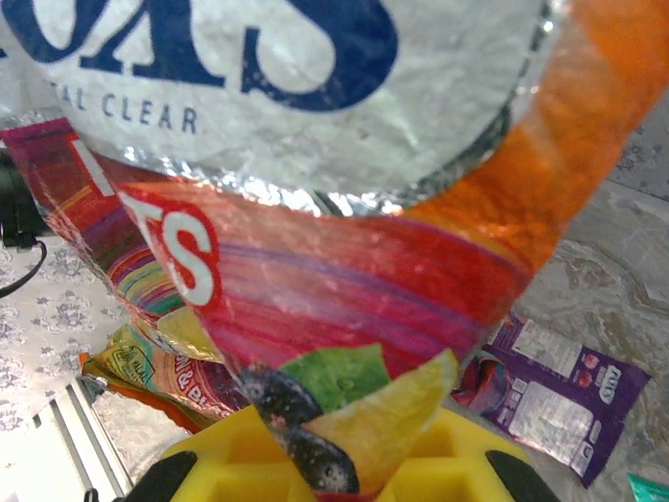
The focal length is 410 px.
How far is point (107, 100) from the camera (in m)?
0.05
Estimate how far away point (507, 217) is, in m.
0.05
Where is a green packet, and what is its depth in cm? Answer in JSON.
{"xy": [644, 485], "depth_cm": 35.5}
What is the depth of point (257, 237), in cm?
4.9
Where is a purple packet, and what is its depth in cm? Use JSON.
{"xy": [551, 391], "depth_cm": 41.6}
